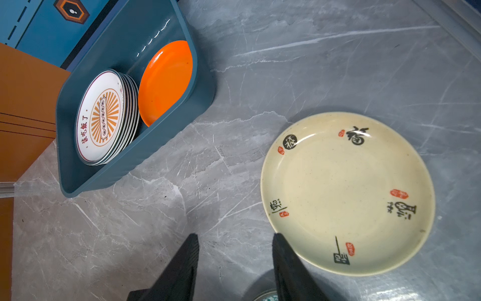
To get the orange plate at <167, 73> centred in the shot as soon as possible, should the camera turn left or right?
[a] left
[b] right
a
Were the orange plate at <167, 73> exchanged with an item placed at the very middle of the picture, in which direction, left or right, would the item be carried?
[a] right
[b] left
b
